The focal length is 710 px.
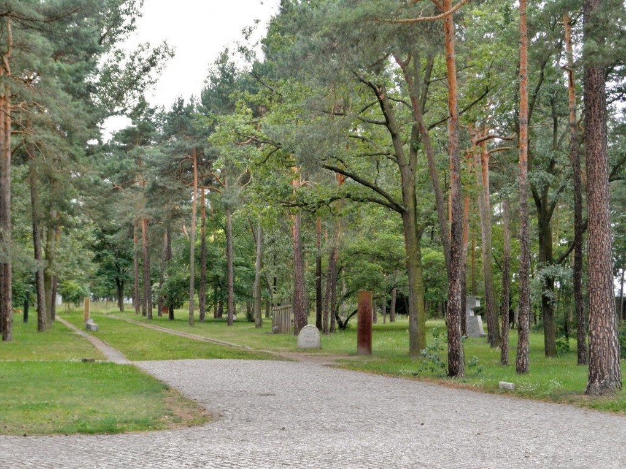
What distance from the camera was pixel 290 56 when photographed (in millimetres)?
18219

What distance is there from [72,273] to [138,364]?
31.8 m

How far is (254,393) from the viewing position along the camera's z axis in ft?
41.6

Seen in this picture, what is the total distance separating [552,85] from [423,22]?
232 inches

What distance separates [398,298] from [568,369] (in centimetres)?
4641

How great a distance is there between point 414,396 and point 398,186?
527 inches

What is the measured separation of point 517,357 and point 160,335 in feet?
66.1

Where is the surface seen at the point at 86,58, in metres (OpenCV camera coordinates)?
(-9.71, -7.54, 30.48)

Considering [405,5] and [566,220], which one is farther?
[566,220]

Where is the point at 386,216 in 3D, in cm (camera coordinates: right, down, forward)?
(399, -99, 3841)

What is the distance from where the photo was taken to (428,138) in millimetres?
18781

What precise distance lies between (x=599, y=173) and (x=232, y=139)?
1092 cm

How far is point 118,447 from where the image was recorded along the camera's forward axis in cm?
762

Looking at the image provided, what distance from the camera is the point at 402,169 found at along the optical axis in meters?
20.6

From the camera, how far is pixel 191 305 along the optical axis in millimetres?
42781

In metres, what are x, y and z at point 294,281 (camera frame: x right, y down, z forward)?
(-0.85, 2.23, 33.59)

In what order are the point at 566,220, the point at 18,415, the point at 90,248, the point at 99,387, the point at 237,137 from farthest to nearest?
the point at 90,248, the point at 566,220, the point at 237,137, the point at 99,387, the point at 18,415

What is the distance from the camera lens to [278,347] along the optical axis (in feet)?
87.5

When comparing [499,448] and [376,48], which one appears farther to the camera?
[376,48]

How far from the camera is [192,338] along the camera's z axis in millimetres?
31094

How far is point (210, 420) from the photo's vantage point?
32.3 feet

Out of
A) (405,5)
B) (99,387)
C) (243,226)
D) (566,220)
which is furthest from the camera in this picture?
(243,226)

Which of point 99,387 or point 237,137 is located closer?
point 99,387
